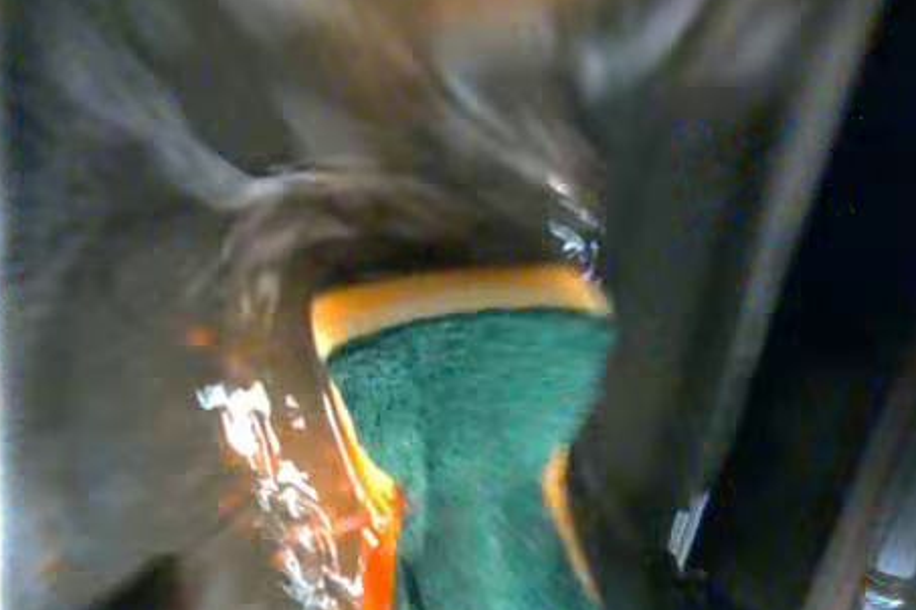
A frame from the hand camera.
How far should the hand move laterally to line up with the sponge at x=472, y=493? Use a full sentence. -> The lateral offset of the sponge at x=472, y=493 from the gripper fingertips is 11 millimeters right.
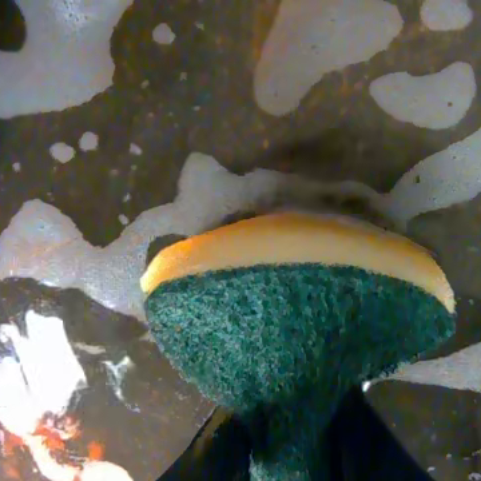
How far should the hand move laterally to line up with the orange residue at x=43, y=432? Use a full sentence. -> The lateral offset of the orange residue at x=43, y=432 from the gripper fingertips is 64 millimeters left.
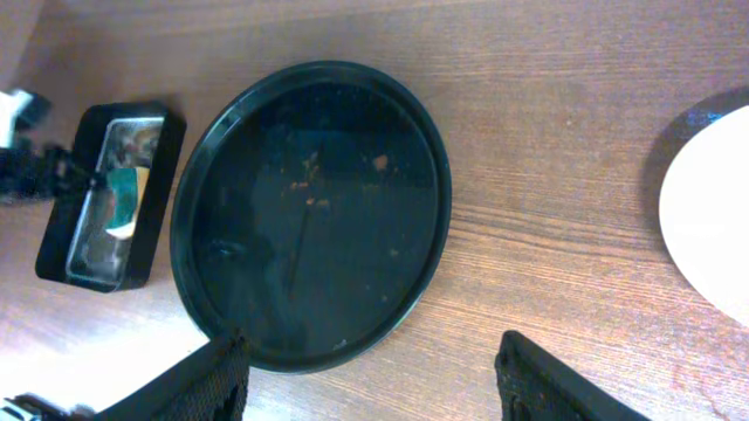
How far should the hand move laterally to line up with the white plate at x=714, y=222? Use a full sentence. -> The lateral offset of the white plate at x=714, y=222 from the gripper fingertips is 276 millimeters right.
